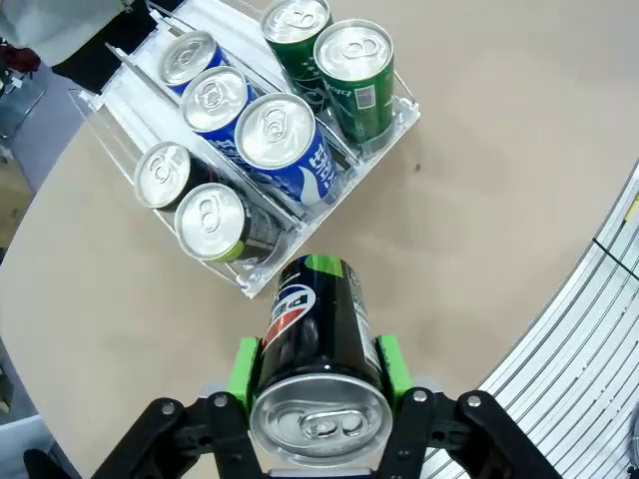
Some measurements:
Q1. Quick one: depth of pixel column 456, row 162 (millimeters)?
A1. 331 millimeters

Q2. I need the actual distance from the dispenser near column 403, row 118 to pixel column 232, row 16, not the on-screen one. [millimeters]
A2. 270 millimeters

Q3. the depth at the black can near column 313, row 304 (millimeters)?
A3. 145 millimeters

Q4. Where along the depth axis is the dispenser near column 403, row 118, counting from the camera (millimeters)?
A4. 324 millimeters

